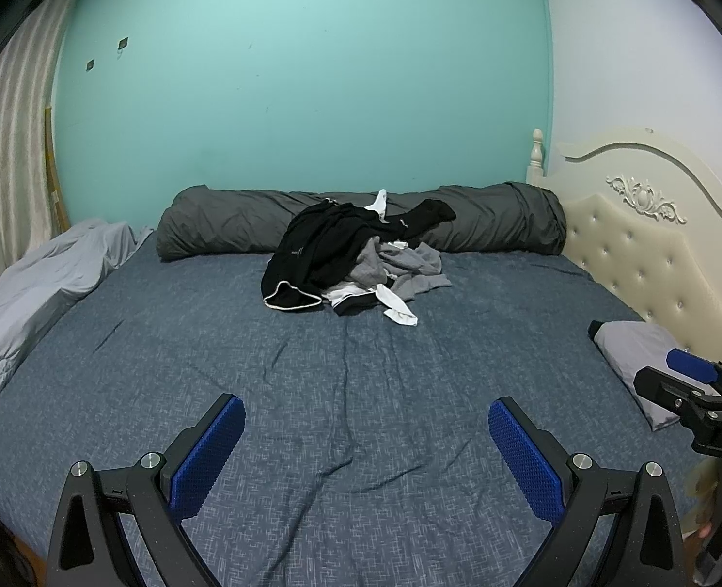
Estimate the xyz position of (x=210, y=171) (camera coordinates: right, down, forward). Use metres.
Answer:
(-0.700, -0.575, 1.177)

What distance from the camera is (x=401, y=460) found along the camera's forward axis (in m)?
0.410

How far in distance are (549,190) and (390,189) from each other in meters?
0.741

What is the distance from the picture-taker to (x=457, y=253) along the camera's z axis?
43.79 inches

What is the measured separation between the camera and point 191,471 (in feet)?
0.206

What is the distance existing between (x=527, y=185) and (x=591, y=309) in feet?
2.075

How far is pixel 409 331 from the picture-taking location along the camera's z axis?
2.321 feet

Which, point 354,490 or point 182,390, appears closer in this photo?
point 354,490

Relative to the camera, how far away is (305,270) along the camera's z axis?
2.540 ft

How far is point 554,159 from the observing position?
112.4 cm

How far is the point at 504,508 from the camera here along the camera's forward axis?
1.012 ft

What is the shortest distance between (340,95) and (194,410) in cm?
125.7

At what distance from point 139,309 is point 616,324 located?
1.369m

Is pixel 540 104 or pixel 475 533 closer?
pixel 475 533

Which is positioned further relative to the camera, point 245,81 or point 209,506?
point 245,81

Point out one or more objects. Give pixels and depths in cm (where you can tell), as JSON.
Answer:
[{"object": "wide bed", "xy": [365, 389], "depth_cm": 54.0}, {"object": "cream tufted headboard", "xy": [655, 258]}, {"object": "rolled grey duvet", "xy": [229, 224], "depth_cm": 101.5}]

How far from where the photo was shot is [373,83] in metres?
1.059

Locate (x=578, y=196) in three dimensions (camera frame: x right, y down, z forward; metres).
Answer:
(0.888, -0.411, 0.936)
